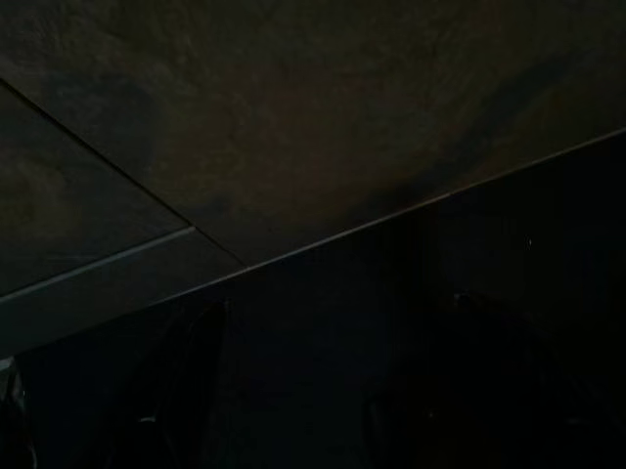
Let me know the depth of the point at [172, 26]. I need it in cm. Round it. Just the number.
18
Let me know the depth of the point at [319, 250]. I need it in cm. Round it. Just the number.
70
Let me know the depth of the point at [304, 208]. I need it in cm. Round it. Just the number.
46
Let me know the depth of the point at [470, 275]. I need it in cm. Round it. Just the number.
68
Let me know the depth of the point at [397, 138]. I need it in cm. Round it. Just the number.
36
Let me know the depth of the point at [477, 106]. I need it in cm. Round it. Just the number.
35
